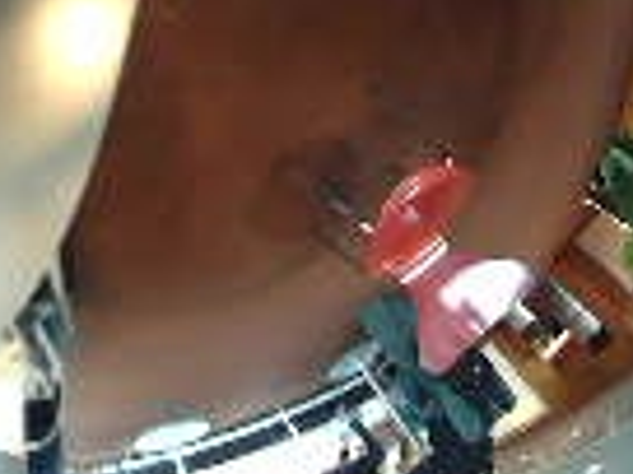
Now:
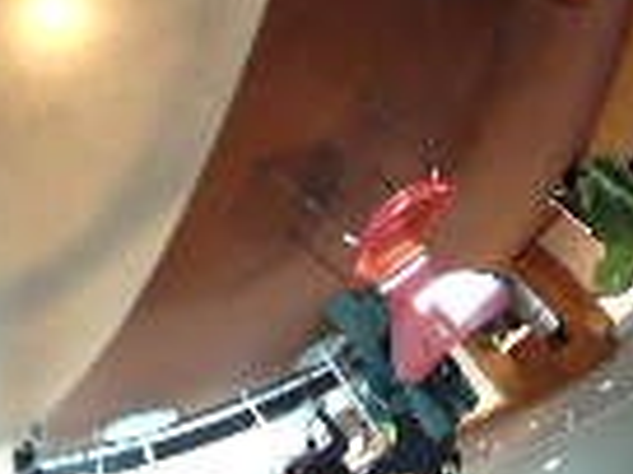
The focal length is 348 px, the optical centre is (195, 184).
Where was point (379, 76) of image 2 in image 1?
[388, 71]
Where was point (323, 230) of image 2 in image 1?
[349, 230]
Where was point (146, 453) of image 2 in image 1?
[177, 467]
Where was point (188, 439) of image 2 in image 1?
[219, 453]
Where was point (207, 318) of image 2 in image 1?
[234, 321]
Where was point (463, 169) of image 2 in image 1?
[487, 166]
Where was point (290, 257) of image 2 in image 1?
[318, 259]
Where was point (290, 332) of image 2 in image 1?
[321, 336]
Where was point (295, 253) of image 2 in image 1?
[322, 254]
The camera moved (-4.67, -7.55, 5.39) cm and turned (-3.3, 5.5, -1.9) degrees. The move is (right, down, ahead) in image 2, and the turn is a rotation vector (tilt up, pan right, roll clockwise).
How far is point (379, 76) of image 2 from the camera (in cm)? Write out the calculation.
Same point in image 1: (388, 71)
Lens distortion: too large to triangulate
Estimated depth ≈ 115.0 cm
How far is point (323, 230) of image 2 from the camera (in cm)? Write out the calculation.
Same point in image 1: (349, 230)
Lens distortion: too large to triangulate
Estimated depth ≈ 160.5 cm
